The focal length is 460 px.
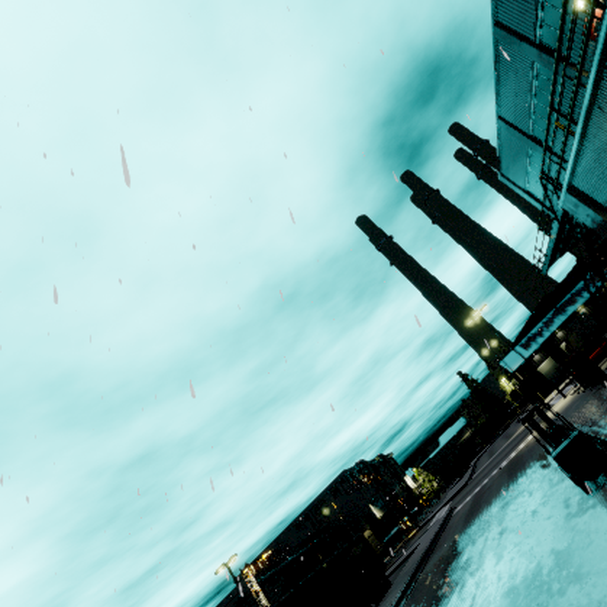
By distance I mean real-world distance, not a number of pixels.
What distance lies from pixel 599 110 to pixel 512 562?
453 inches

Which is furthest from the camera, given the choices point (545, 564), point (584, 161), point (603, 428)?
point (603, 428)

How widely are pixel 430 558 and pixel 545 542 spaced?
1857 cm

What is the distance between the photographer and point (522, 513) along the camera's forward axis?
1661 cm

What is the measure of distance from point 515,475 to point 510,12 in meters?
24.5

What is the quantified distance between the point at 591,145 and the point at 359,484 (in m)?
56.0

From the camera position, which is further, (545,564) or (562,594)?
(545,564)

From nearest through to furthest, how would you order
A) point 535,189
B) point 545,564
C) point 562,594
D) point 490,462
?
point 562,594 < point 545,564 < point 535,189 < point 490,462

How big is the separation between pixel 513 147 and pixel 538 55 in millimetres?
10441

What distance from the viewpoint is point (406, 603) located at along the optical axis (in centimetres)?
2206

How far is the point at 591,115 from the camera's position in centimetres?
750

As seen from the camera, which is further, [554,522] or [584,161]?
[554,522]

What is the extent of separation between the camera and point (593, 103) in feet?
23.4

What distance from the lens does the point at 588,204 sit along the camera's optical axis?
988 centimetres

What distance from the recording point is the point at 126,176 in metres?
2.31

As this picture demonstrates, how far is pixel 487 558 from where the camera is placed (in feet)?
51.0

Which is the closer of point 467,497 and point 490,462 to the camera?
point 467,497

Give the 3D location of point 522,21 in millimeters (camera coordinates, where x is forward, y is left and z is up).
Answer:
(18714, -9916, 12833)

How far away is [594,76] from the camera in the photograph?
20.8 feet

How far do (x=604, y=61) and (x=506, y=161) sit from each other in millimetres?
28793

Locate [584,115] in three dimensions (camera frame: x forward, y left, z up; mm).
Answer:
(7270, -4907, 3299)

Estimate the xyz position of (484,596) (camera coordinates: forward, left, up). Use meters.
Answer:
(12.33, -4.72, -7.37)

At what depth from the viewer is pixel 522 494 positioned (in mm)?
19691
